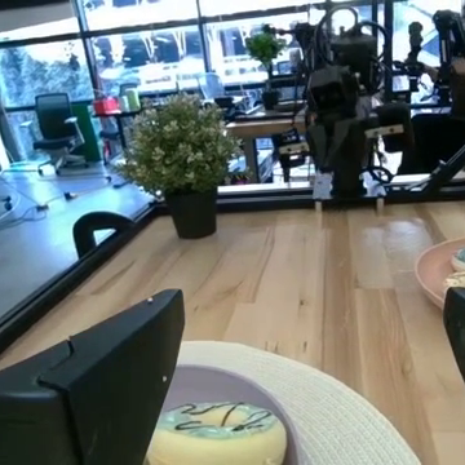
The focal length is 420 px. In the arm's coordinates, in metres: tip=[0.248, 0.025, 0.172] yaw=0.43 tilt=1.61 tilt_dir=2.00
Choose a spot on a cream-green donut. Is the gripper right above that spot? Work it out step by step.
Cream-green donut: pixel (217, 430)
Where the gripper would land: below the picture
Offset right in the picture ~ -0.055 m
Offset up in the picture ~ 0.089 m
Picture right, in the arm's axes = (cos(yaw), sin(yaw)) = (cos(0.43), sin(0.43)) = (0.909, 0.417)
Picture up, in the arm's axes = (-sin(yaw), cos(yaw)) = (-0.417, 0.909)
Move = offset right * picture right + offset up * picture up = -0.055 * (0.909, 0.417) + 0.089 * (-0.417, 0.909) = (-0.087, 0.058) m
New position = tip + move = (0.248, 0.025) + (-0.087, 0.058) = (0.161, 0.083) m
Length of the move = sqrt((-0.087)**2 + 0.058**2) = 0.105 m
Lined up (within 0.02 m)? 0.105 >= 0.02, so no
